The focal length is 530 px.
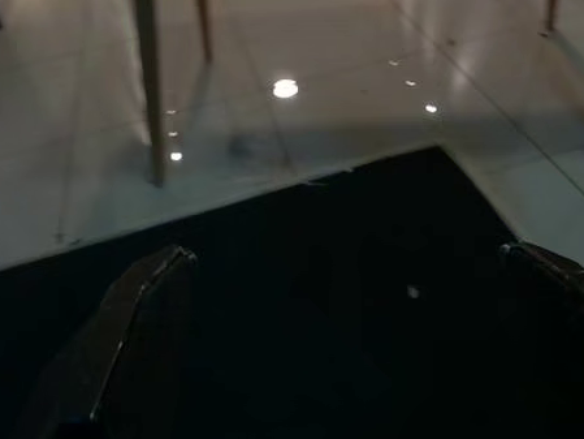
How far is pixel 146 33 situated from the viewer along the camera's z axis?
1016 mm

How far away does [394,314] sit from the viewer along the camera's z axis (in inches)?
35.97

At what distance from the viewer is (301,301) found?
954mm

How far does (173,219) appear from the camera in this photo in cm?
114.8

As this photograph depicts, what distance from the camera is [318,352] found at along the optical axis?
2.923ft

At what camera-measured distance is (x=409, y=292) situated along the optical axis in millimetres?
937
